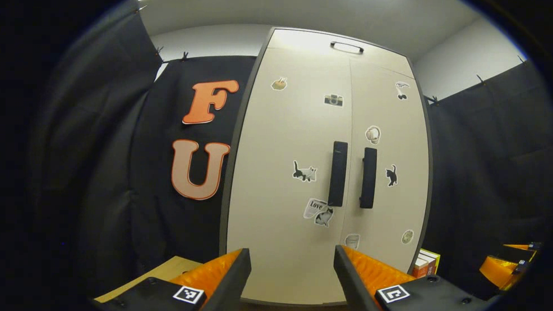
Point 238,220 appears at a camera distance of 359 millimeters.
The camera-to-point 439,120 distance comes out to 983 millimeters.
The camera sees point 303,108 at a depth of 407 millimeters.
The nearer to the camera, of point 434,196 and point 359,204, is point 359,204.
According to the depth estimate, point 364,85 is 419 millimeters from the camera.
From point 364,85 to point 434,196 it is 1091 millimeters.
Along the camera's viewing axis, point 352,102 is 406 millimeters out.
